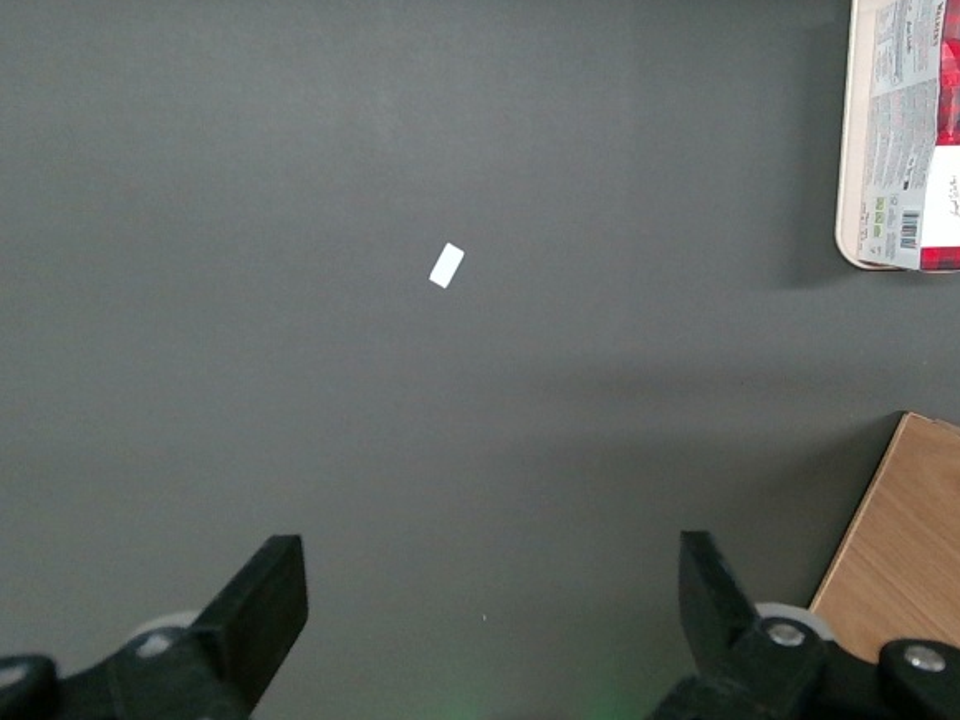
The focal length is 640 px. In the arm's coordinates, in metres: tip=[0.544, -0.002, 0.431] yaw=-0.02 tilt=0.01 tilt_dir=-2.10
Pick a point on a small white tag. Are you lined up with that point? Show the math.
Small white tag: at (447, 265)
Going straight down, the gripper lands at: (519, 308)
Gap right in the image ≈ -0.064 m
Gap up in the image ≈ 0.040 m
Image right, in the arm's axes = (cos(yaw), sin(yaw)) = (cos(-0.02), sin(-0.02)) = (1.000, -0.020)
Image up, in the arm's axes = (-sin(yaw), cos(yaw)) = (0.020, 1.000)
Move = gap right × image right + gap up × image up = -0.064 × (1.000, -0.020) + 0.040 × (0.020, 1.000) = (-0.063, 0.041) m
Target = tip + move = (0.544, -0.002) + (-0.063, 0.041) = (0.481, 0.039) m
Length of the move = √((-0.063)² + 0.041²) = 0.075 m
Lined up (within 0.02 m)? 0.075 ≥ 0.02, so no
